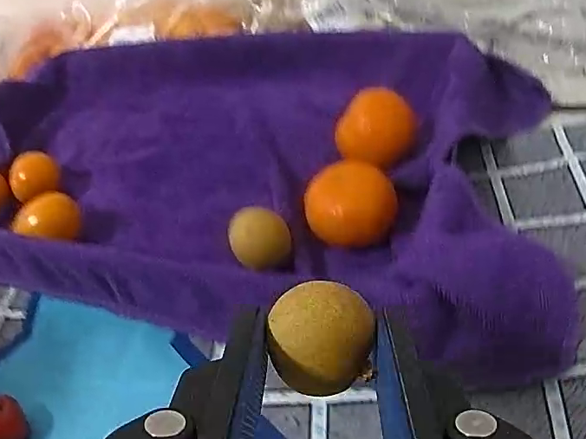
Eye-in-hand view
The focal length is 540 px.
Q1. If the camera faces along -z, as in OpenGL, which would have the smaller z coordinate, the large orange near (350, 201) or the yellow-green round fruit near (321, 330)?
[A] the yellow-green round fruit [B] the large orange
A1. [B]

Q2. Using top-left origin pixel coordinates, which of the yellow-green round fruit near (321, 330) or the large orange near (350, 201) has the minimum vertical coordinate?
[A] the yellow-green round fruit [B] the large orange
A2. [B]

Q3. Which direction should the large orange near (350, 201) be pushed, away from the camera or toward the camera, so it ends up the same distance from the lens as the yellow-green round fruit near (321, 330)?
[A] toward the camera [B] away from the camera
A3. [A]

